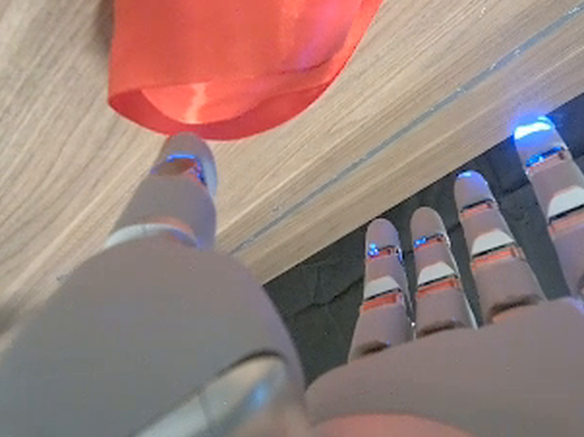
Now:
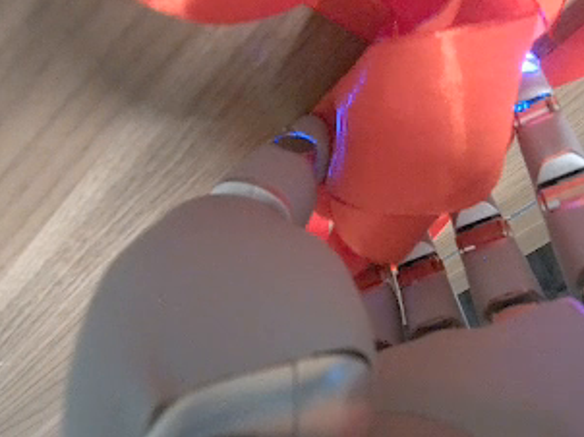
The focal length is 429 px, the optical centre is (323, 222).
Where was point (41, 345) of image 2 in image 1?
[4, 176]
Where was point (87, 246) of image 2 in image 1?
[25, 76]
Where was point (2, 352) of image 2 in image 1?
out of view
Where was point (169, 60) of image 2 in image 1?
out of view
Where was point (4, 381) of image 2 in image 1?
out of view
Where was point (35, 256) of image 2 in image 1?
out of view
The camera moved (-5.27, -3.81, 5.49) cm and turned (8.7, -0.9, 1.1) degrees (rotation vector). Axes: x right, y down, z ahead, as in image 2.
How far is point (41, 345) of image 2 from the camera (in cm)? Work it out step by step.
In image 1: (4, 176)
Lens distortion: small, but non-square pixels can throw off triangulation
Depth: about 21.4 cm
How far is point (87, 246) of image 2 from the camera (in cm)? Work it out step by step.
In image 1: (25, 76)
Lens distortion: small, but non-square pixels can throw off triangulation
Depth: about 16.2 cm
